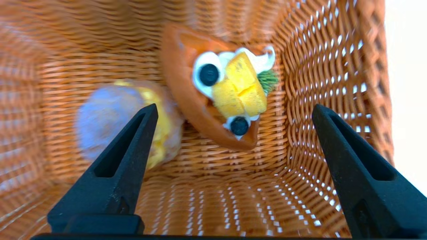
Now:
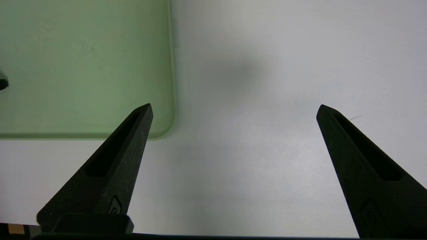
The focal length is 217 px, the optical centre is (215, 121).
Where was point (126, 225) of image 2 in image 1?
on the gripper
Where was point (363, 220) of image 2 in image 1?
on the gripper
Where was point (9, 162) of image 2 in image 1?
out of view
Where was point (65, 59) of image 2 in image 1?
out of view
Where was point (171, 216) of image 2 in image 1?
out of view
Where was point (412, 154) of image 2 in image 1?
out of view
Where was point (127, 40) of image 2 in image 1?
out of view
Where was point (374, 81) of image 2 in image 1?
out of view
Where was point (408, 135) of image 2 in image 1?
out of view
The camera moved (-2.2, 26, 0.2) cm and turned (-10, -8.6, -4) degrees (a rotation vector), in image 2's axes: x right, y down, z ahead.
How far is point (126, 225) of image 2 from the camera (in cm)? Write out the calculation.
Same point in image 1: it moves with the camera, so can't triangulate
Depth ≈ 5.6 cm
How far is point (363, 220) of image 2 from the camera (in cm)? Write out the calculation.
Same point in image 1: it moves with the camera, so can't triangulate
Depth ≈ 7.7 cm
